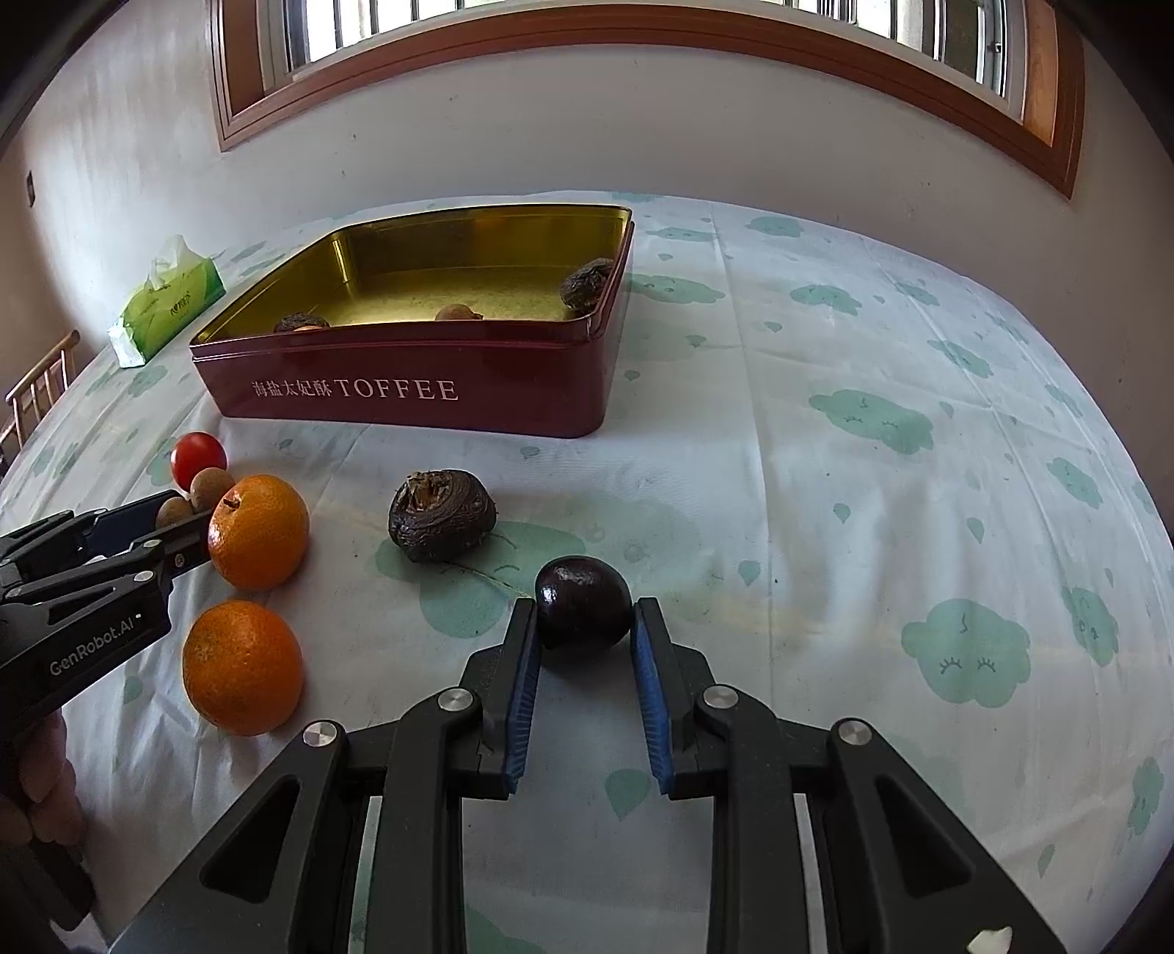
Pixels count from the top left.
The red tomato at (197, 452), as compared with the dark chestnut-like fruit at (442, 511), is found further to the left in the image.
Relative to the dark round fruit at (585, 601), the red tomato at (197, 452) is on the left in the image.
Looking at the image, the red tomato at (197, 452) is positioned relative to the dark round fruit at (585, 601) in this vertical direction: up.
